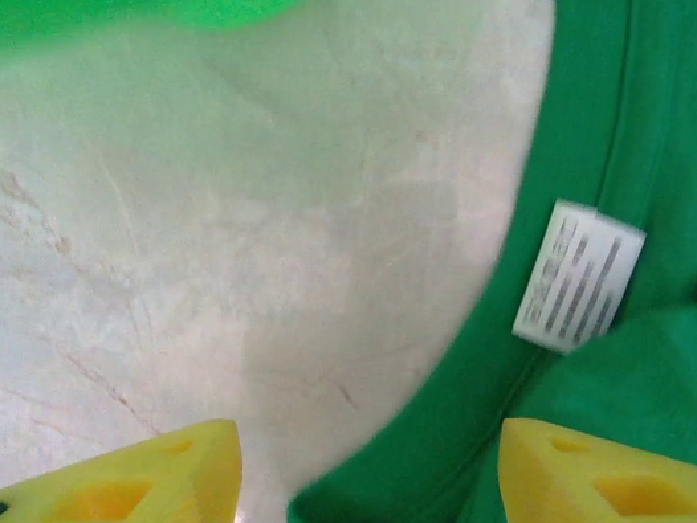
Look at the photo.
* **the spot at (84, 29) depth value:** 12 cm
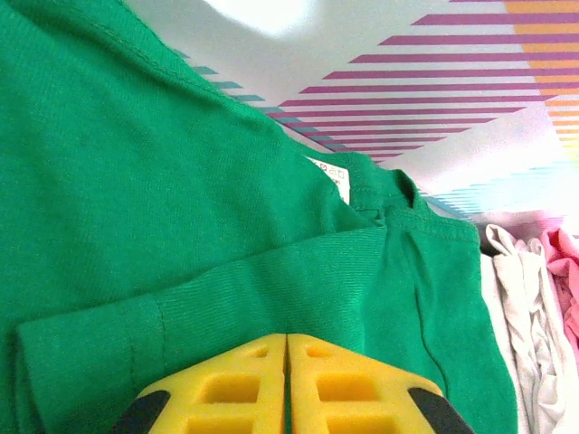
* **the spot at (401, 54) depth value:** 13 cm
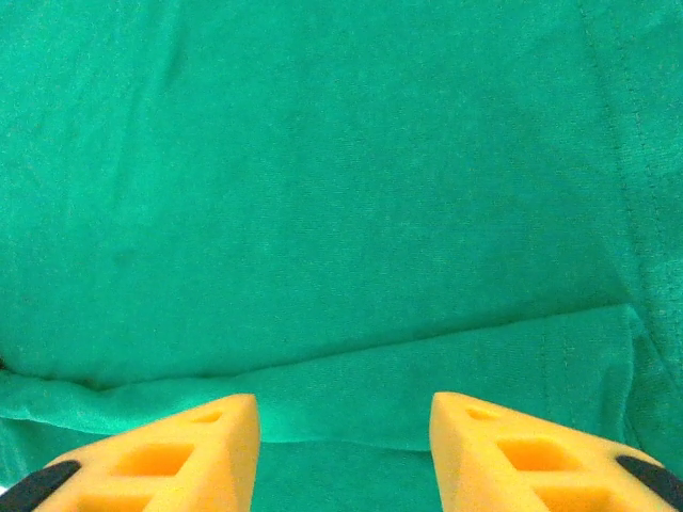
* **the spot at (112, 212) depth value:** 22 cm
